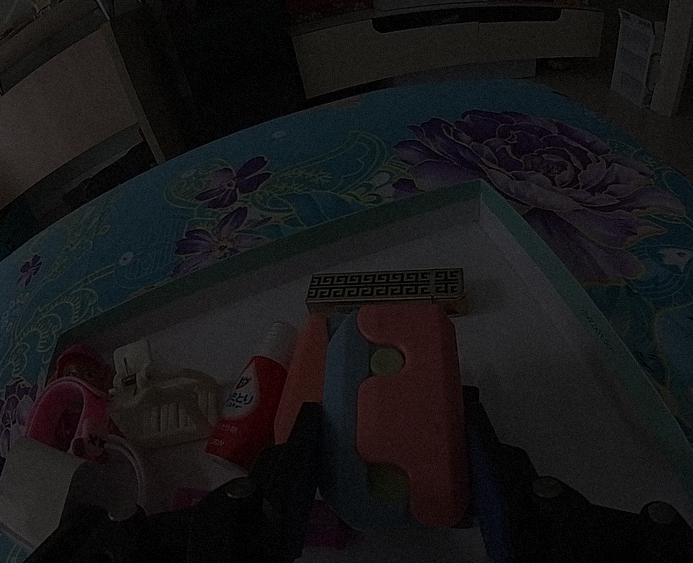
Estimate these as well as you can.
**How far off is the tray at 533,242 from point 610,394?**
8.6 cm.

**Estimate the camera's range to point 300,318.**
21.4 cm.

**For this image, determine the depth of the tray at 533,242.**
18.8 cm.

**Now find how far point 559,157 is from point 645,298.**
14.4 cm.

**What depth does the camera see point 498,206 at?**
21.2 cm.

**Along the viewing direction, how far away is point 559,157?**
26.8 cm.

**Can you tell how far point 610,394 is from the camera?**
14.4 cm.

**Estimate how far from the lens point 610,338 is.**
14.1 cm.

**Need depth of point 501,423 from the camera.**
15.3 cm.

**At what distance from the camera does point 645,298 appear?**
17.2 cm.

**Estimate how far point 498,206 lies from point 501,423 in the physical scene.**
12.2 cm.

